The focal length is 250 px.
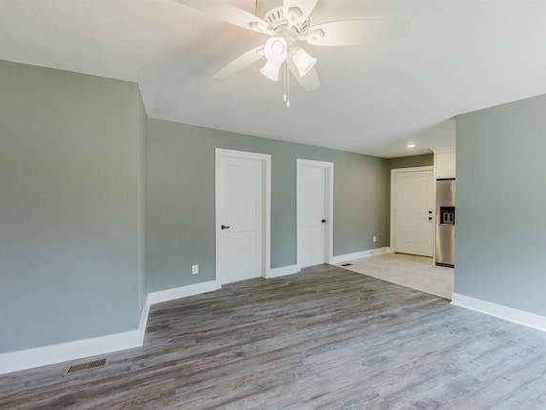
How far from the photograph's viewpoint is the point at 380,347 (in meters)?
2.25

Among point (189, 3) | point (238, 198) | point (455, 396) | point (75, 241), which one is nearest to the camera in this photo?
point (189, 3)

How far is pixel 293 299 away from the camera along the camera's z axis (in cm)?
332

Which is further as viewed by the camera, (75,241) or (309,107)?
(309,107)

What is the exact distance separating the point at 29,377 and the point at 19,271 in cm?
79

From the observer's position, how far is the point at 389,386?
5.81 feet

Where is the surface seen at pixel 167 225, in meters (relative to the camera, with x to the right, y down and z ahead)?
(-1.41, 0.27, 3.24)

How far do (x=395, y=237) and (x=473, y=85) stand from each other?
446cm

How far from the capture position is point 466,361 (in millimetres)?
2055

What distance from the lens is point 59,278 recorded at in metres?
1.96

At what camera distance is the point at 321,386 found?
5.77ft

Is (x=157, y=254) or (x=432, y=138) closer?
(x=157, y=254)

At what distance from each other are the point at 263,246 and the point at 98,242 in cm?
256

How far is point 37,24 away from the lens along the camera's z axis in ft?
4.75

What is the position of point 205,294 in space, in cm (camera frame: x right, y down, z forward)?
(-95, 126, 344)

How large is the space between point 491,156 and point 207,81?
3220 millimetres

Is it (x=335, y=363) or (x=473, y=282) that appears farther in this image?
(x=473, y=282)

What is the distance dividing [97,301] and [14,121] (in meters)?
1.58

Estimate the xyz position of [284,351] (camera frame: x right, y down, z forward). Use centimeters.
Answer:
(10, 129, 216)

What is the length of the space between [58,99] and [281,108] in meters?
2.08

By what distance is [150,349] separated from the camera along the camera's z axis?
7.13ft

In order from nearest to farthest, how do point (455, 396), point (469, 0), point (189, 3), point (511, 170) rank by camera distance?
1. point (189, 3)
2. point (469, 0)
3. point (455, 396)
4. point (511, 170)

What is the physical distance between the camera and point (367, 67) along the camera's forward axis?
196cm
